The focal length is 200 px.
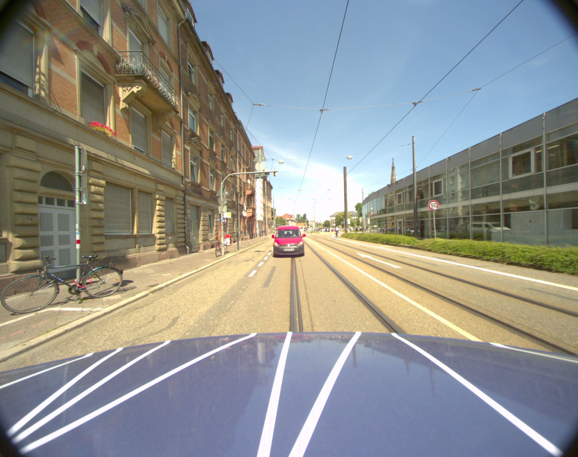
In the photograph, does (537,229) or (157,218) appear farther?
(537,229)

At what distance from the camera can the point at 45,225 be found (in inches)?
228

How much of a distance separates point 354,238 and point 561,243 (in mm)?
17091

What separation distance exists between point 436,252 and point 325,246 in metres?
8.18

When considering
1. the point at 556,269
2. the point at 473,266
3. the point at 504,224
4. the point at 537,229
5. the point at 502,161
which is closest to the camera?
the point at 556,269

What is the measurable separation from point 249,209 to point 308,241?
12525mm

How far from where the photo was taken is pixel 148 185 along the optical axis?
9.59m

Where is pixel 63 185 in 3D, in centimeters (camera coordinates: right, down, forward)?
(-702, -141, 628)

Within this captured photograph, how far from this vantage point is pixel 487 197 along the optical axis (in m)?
13.7

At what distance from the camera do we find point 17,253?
4.89 metres

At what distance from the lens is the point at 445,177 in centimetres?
1871

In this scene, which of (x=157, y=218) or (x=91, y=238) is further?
(x=157, y=218)

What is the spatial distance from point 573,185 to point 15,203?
66.6ft

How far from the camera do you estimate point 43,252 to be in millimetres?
5733

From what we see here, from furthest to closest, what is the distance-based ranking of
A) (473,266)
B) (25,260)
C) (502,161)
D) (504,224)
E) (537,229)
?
(504,224)
(502,161)
(537,229)
(473,266)
(25,260)

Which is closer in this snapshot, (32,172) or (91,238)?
(32,172)

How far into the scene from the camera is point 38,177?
17.8 feet

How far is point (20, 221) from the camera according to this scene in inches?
198

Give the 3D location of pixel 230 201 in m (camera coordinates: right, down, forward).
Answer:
(-6.54, -3.24, 22.36)

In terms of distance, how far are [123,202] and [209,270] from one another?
14.7 ft

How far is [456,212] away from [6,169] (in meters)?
24.6

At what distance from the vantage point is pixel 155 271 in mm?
8517

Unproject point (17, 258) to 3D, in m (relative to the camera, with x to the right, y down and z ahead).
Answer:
(-6.58, 0.68, 4.90)
